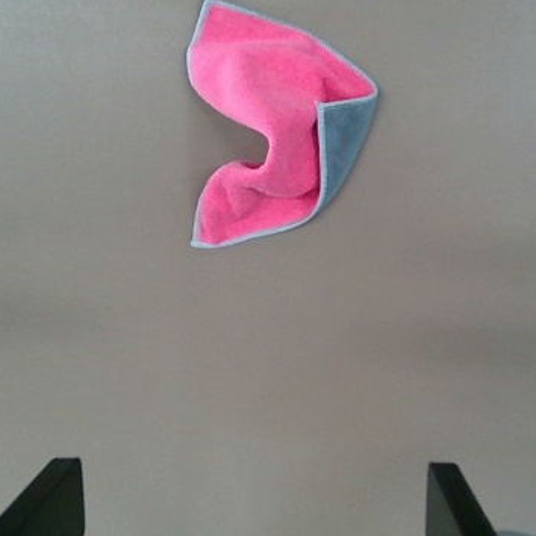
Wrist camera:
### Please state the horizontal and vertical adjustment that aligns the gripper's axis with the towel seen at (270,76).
left 1.1 cm and up 17.8 cm

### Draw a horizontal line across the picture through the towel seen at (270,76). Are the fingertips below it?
yes

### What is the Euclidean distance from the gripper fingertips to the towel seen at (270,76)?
40.3 cm

